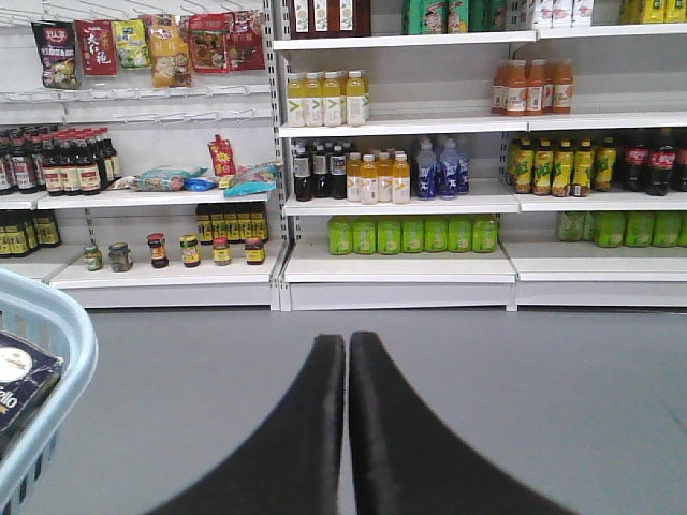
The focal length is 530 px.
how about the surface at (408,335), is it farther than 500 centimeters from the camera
no
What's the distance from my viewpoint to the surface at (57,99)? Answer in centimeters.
The depth is 223.9 centimeters.
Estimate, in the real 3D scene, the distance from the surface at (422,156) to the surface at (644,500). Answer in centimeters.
My estimate is 126.8 centimeters.
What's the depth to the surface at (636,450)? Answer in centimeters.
I'd say 137.4 centimeters.
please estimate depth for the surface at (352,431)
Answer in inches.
Its depth is about 4.3 inches.
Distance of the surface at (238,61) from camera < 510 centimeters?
yes
